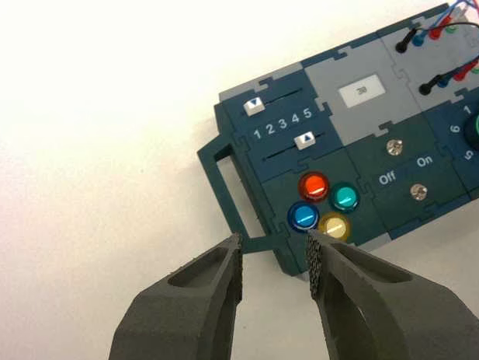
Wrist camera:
How far into the scene is the red button at <314, 183>, counting from the camera in inches? A rough figure will do. Write numbers in words.
=> thirteen inches
check: width of the red button at <314, 183> < 1.8 inches? Write 1 for yes and 0 for no.
=> 1
